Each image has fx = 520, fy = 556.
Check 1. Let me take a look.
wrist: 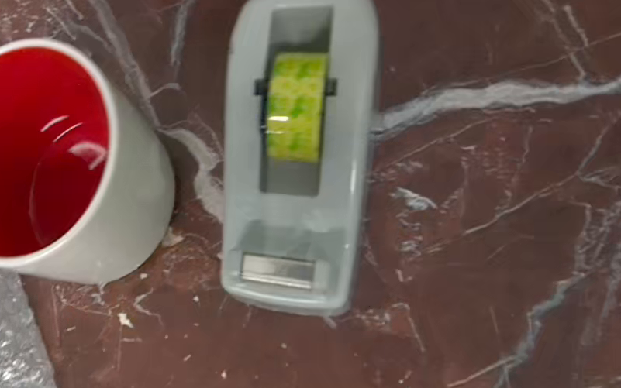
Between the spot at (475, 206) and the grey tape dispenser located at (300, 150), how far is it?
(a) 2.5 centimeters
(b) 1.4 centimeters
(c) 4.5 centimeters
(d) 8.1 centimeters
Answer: d
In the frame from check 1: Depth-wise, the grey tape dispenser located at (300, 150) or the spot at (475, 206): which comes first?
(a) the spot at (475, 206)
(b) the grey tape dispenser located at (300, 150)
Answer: b
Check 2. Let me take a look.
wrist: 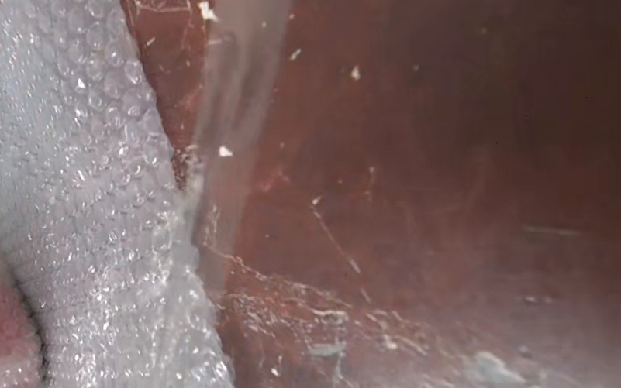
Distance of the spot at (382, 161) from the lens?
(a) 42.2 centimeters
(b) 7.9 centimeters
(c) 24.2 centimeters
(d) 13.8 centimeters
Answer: d
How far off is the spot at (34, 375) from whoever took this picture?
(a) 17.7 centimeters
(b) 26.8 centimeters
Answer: b
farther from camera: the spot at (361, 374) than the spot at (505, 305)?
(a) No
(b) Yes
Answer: b
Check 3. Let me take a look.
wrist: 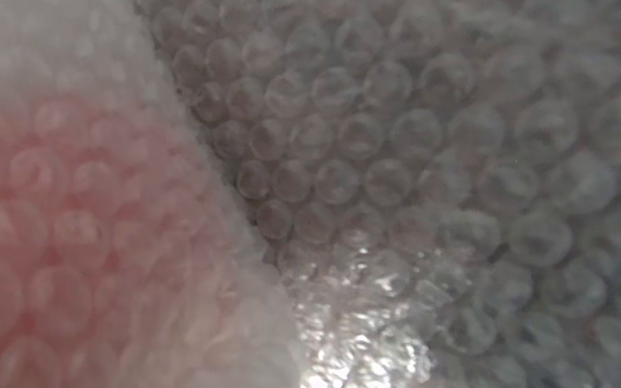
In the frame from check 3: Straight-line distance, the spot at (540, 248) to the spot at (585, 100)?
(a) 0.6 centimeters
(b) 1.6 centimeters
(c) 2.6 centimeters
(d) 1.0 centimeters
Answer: c
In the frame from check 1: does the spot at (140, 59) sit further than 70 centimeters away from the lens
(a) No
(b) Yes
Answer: a
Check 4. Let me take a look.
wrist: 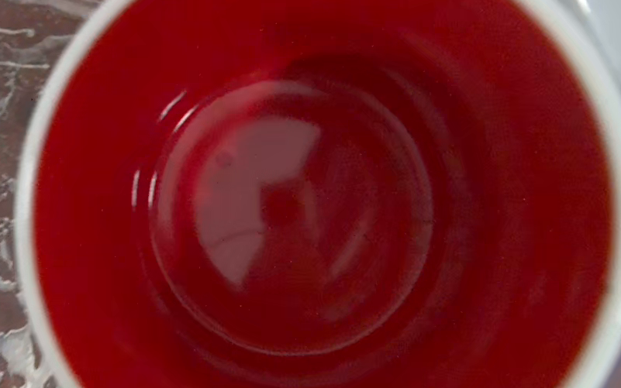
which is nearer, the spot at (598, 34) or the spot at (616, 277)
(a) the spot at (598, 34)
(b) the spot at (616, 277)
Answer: b
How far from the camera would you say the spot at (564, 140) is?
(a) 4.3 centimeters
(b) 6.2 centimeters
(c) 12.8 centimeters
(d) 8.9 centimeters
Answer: d
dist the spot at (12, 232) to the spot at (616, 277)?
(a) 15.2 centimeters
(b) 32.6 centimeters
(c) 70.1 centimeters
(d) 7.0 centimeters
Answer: a
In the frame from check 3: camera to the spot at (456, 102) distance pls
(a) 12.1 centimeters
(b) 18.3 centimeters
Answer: a
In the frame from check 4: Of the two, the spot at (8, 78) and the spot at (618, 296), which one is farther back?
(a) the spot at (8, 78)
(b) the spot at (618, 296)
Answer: a
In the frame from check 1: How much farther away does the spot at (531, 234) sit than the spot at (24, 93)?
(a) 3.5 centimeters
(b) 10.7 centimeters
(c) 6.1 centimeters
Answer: a
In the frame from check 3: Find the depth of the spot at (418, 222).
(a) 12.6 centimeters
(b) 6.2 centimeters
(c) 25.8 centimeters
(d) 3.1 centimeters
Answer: a
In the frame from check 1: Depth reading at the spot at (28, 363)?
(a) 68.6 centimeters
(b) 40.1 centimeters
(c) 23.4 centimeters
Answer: c
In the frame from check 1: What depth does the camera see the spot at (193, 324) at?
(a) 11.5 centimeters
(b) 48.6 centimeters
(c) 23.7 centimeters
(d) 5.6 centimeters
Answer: c
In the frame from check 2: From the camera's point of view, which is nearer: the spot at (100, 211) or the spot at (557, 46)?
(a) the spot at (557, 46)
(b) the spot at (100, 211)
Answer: a
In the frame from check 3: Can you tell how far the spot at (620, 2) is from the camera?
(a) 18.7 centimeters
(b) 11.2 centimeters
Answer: b
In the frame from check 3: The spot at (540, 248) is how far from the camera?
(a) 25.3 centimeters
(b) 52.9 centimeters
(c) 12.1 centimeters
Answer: c
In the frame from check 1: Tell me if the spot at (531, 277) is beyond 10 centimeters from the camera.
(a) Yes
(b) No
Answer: a
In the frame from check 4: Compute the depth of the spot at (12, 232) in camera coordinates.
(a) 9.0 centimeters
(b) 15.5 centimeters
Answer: b
